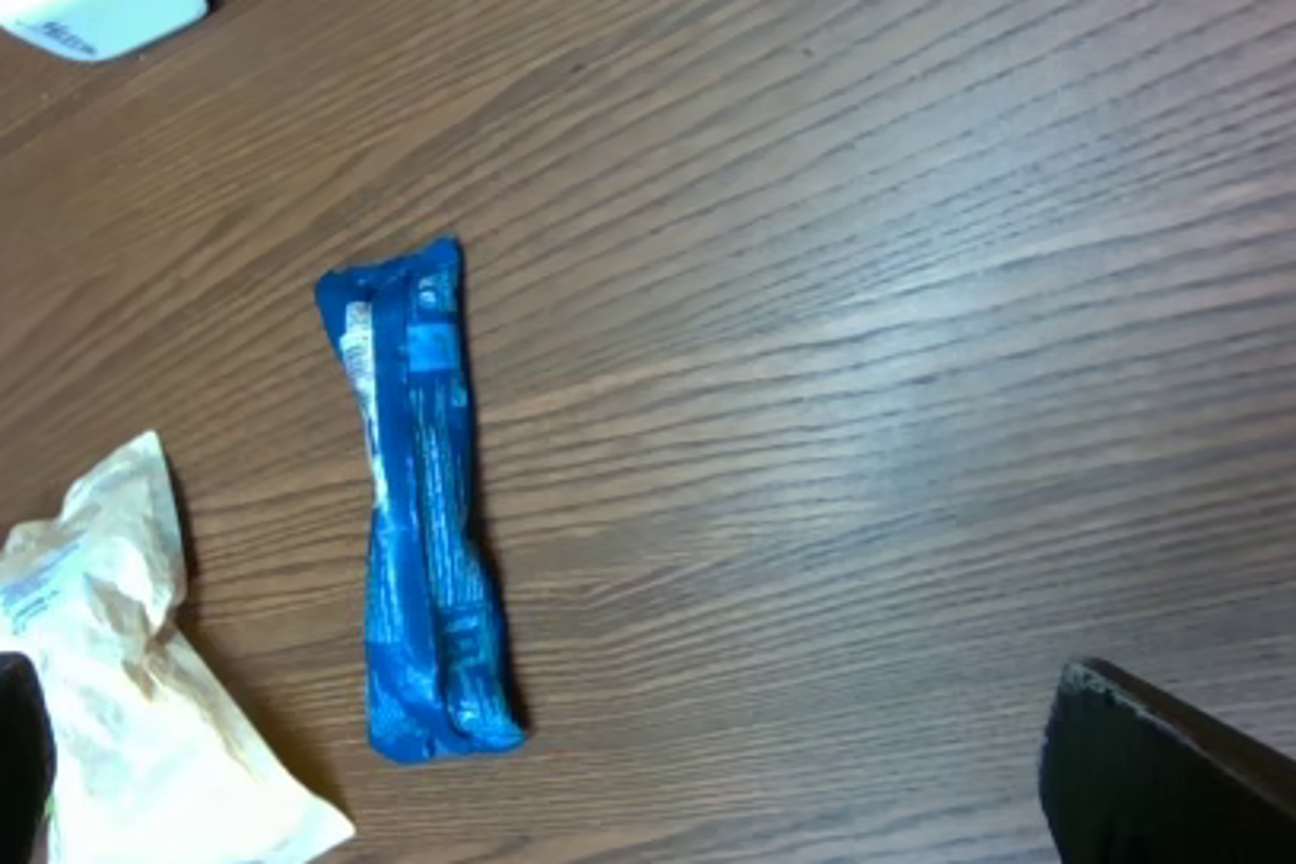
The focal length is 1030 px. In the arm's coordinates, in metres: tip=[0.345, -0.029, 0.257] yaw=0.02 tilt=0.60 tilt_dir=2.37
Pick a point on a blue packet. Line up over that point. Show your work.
Blue packet: pixel (439, 716)
Spot straight below the gripper: (897, 433)
Gap right in the image ≈ -0.164 m
Gap up in the image ≈ -0.116 m
Image right, in the arm's axes = (cos(yaw), sin(yaw)) = (cos(0.02), sin(0.02)) = (1.000, 0.020)
Image up, in the arm's axes = (-sin(yaw), cos(yaw)) = (-0.020, 1.000)
Move = gap right × image right + gap up × image up = -0.164 × (1.000, 0.020) + (-0.116) × (-0.020, 1.000) = (-0.162, -0.119) m
Target = tip + move = (0.345, -0.029) + (-0.162, -0.119) = (0.183, -0.148) m
Distance to move = √((-0.162)² + (-0.119)²) = 0.201 m
Lined up to begin with (within 0.02 m)? 0.201 ≥ 0.02, so no
